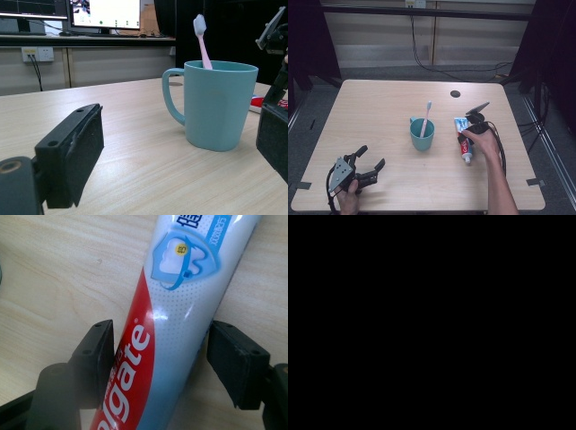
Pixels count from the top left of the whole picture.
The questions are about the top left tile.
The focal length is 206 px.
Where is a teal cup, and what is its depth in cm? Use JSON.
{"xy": [216, 106], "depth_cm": 22.8}
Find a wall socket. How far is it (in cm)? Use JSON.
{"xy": [38, 53], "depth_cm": 126.4}
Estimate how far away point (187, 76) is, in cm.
24.1
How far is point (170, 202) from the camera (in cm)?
17.5
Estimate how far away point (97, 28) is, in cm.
174.8
